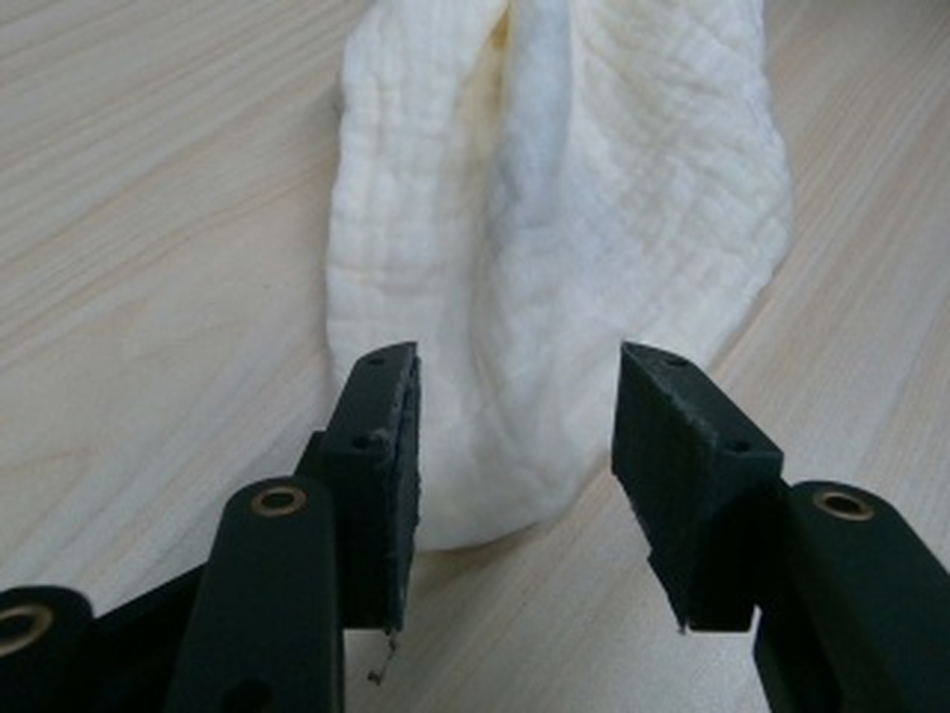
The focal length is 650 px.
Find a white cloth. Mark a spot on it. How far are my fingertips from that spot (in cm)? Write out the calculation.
Where the fingertips would meet: at (518, 399), depth ≈ 11.4 cm
White cloth: at (521, 256), depth ≈ 13.4 cm
Ahead = object depth - fingertip depth = 13.4 - 11.4 = 2.0 cm
Right of the fingertips ≈ 0.2 cm
Down from the fingertips ≈ -2.8 cm
Distance = √(ahead² + right² + down²) = √(2.0² + 0.2² + (-2.8)²) = 3.4 cm
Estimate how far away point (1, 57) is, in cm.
18.6
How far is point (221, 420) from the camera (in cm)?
14.0
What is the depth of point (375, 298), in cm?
14.8
